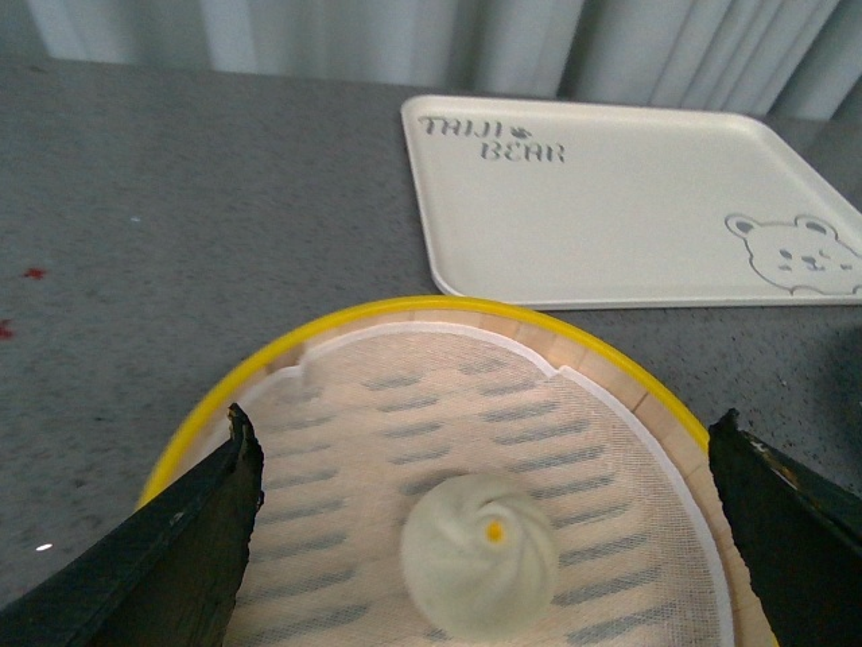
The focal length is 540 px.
Operator: Within 2 in, is the end effector aimed at the steamer basket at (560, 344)?
Robot: no
Operator: Within 2 in, is the end effector aimed at the tray at (558, 205)?
Robot: no
Operator: How far must the end effector move forward until its tips are level with the steamer basket?
Robot: about 5.5 in
Operator: Which direction and how far sideways to align the fingertips with the bear drawing?
Robot: right 11.5 in
